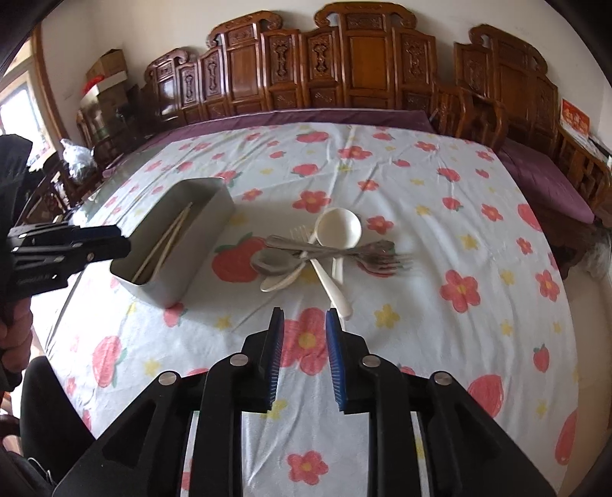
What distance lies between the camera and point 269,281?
269mm

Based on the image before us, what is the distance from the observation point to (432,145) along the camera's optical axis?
45.4 centimetres

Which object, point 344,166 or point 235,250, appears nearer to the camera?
point 235,250

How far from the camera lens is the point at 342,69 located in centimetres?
90.2

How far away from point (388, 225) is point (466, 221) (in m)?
0.130

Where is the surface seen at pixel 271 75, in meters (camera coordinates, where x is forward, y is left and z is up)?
(1.020, 0.186, 1.019)

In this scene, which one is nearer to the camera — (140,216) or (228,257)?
(228,257)

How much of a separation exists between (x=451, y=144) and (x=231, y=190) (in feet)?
1.745

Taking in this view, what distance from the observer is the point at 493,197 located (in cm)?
32.0

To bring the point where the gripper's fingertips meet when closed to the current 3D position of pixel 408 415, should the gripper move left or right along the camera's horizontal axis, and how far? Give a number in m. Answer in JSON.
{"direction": "right", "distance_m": 0.029}

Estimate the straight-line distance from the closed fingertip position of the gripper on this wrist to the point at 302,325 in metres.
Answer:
0.106

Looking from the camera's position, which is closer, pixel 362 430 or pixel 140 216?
pixel 362 430

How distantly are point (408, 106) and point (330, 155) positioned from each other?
2.835ft

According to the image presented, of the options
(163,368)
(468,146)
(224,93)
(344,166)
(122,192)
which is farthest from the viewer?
(224,93)

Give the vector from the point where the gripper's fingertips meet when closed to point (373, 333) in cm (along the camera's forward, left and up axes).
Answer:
(8.5, -6.6, -3.7)

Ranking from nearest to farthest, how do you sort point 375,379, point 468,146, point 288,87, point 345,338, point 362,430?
1. point 375,379
2. point 345,338
3. point 362,430
4. point 468,146
5. point 288,87

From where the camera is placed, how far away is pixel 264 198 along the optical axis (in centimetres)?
37.7

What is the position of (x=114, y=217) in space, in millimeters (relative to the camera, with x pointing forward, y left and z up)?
(446, 479, 102)

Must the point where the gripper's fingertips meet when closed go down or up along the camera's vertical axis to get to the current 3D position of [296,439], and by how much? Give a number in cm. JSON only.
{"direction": "down", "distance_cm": 12.0}

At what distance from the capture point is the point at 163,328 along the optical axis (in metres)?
0.243

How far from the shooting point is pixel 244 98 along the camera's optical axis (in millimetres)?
1147

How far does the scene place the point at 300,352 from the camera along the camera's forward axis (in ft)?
0.698

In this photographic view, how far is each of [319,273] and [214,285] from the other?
13.2cm

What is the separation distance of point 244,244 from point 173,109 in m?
1.721

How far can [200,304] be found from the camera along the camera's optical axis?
0.854 ft

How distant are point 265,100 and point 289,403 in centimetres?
142.0

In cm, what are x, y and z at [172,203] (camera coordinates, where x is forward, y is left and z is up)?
(36.3, 23.3, 9.6)
